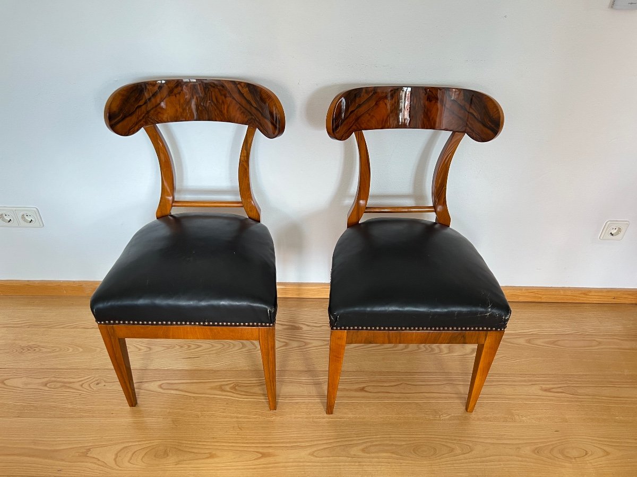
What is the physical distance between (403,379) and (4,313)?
152 cm

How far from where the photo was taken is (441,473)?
3.89 ft

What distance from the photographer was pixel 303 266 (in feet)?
5.54

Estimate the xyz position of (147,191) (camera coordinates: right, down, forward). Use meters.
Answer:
(-0.59, -0.16, 1.49)

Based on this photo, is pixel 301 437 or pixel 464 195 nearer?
pixel 301 437

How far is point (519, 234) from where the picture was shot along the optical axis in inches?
63.1

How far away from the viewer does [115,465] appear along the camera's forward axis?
1.19 m

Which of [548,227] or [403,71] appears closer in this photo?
[403,71]

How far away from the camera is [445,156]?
1.29m

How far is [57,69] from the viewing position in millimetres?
1261

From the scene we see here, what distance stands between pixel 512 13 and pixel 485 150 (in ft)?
1.31

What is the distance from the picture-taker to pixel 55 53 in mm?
1236

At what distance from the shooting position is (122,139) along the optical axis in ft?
4.54

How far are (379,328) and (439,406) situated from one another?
45cm

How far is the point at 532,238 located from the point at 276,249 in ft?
3.14

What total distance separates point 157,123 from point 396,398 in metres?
1.11

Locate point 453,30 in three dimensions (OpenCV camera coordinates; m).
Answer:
(0.37, -0.58, 1.19)

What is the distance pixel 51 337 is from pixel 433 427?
1358 millimetres

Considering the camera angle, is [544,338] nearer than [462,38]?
No

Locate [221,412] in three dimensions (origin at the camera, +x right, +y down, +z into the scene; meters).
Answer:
(-0.30, 0.53, 1.32)

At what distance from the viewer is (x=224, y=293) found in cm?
107
